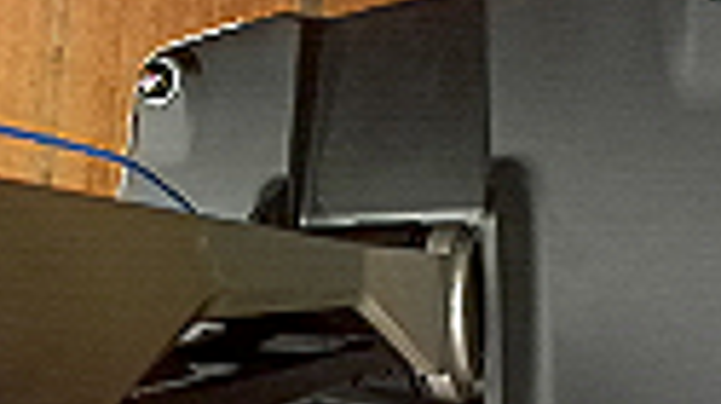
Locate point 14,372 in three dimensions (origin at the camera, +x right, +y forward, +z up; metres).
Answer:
(-0.071, 0.104, -0.035)

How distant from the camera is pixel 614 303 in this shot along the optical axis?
0.360 m

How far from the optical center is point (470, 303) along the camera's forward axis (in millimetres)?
337

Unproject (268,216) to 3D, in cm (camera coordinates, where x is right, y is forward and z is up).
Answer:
(-8.6, 48.6, -1.4)

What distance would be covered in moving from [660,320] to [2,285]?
0.372 meters

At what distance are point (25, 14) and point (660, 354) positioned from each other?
4.416 ft

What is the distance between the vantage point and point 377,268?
265mm

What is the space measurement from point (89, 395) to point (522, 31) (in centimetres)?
40.7

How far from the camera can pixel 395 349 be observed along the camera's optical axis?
0.291 meters

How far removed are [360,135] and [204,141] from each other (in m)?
0.168

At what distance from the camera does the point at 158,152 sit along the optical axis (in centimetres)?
57.2

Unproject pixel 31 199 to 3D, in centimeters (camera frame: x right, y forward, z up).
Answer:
(-7.5, 11.9, 0.1)

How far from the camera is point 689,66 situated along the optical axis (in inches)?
14.79

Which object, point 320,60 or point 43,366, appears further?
point 320,60

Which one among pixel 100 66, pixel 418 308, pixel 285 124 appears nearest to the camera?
pixel 418 308

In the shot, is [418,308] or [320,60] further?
[320,60]

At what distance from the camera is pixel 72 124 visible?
1.121 meters

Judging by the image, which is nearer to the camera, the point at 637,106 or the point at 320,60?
the point at 637,106

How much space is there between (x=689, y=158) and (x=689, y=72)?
6.3 cm

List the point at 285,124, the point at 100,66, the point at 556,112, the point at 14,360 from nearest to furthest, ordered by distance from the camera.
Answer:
the point at 14,360, the point at 556,112, the point at 285,124, the point at 100,66

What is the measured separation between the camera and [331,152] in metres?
0.518

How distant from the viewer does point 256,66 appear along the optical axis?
1.778 feet

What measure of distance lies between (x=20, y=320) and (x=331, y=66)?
478 mm
